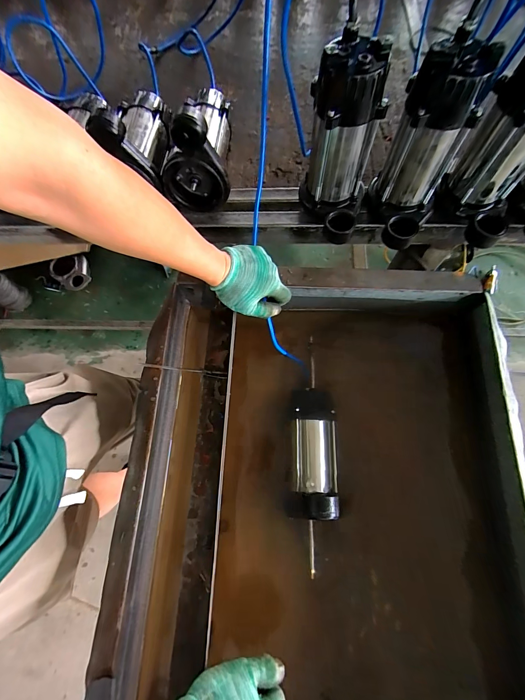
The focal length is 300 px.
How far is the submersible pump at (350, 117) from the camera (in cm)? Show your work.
Edges: (386, 38), (328, 239)
Physical span ≈ 33.8 cm
Apparent span = √((386 - 328)² + (239 - 38)²) = 209 px
Depth = focal length × physical span / apparent span = 300 × 33.8 / 209 = 48.5 cm
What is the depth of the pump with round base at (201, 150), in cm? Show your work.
Edges: (203, 88), (201, 212)
Physical span ≈ 23.9 cm
Apparent span = √((203 - 201)² + (212 - 88)²) = 124 px
Depth = focal length × physical span / apparent span = 300 × 23.9 / 124 = 57.8 cm
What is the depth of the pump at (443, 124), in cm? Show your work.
Edges: (479, 4), (371, 211)
Physical span ≈ 37.0 cm
Apparent span = √((479 - 371)² + (211 - 4)²) = 233 px
Depth = focal length × physical span / apparent span = 300 × 37.0 / 233 = 47.6 cm
